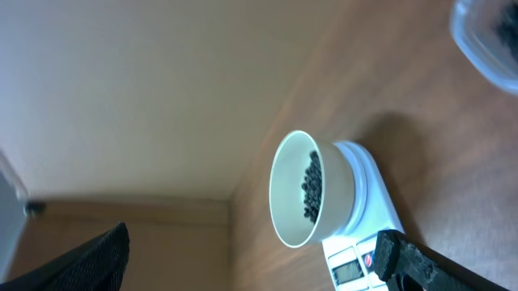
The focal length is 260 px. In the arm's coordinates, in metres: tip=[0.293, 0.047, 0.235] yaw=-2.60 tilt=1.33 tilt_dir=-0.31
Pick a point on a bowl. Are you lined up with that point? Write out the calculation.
Bowl: at (299, 233)
Going straight down, the gripper lands: right of the image
Error right in the image ≈ -0.277 m
Error up in the image ≈ 0.026 m
Image right, in the arm's axes = (cos(yaw), sin(yaw)) = (cos(-2.60), sin(-2.60)) = (-0.857, -0.516)
Image up, in the arm's axes = (-sin(yaw), cos(yaw)) = (0.516, -0.857)
Move = error right * image right + error up * image up = -0.277 * (-0.857, -0.516) + 0.026 * (0.516, -0.857) = (0.251, 0.121) m
New position = tip + move = (0.293, 0.047) + (0.251, 0.121) = (0.544, 0.168) m
Distance to move = sqrt(0.251^2 + 0.121^2) = 0.279 m
Lined up (within 0.02 m)? 0.279 >= 0.02, so no
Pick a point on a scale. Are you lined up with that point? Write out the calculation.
Scale: at (350, 246)
Going straight down, the gripper lands: right of the image
Error right in the image ≈ -0.230 m
Error up in the image ≈ 0.006 m
Image right, in the arm's axes = (cos(yaw), sin(yaw)) = (cos(-2.60), sin(-2.60)) = (-0.857, -0.516)
Image up, in the arm's axes = (-sin(yaw), cos(yaw)) = (0.516, -0.857)
Move = error right * image right + error up * image up = -0.230 * (-0.857, -0.516) + 0.006 * (0.516, -0.857) = (0.200, 0.114) m
New position = tip + move = (0.293, 0.047) + (0.200, 0.114) = (0.493, 0.161) m
Distance to move = sqrt(0.200^2 + 0.114^2) = 0.230 m
Lined up (within 0.02 m)? 0.230 >= 0.02, so no
